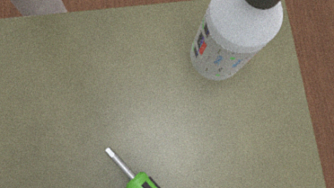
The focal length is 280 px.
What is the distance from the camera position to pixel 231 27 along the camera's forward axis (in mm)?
223

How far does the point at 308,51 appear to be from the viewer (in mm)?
1239

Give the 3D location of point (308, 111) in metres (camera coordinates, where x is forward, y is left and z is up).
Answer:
(0.324, -0.161, -0.021)

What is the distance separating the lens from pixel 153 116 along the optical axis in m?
0.307

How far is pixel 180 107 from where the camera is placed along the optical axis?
31.2cm

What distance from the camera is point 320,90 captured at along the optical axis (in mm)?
1203

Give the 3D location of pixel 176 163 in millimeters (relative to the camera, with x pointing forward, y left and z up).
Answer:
(298, -10, -74)

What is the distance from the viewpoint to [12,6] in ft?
3.846

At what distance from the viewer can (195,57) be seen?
0.307 m

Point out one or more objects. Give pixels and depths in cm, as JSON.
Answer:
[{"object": "bottle", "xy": [241, 20], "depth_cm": 21.6}]

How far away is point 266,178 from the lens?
302 mm
